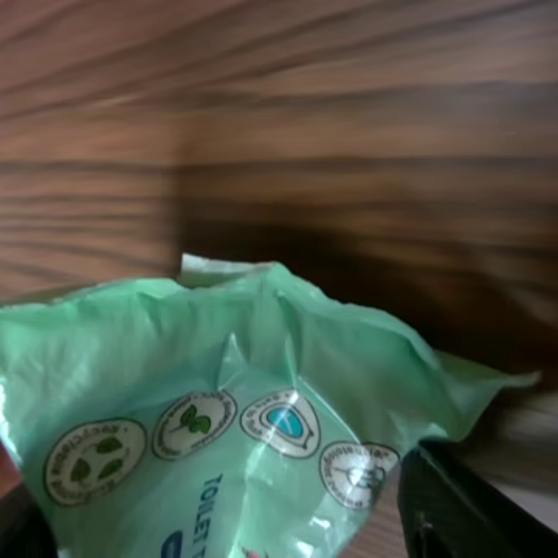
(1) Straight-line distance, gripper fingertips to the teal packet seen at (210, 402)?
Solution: I'd put it at 0.028 meters.
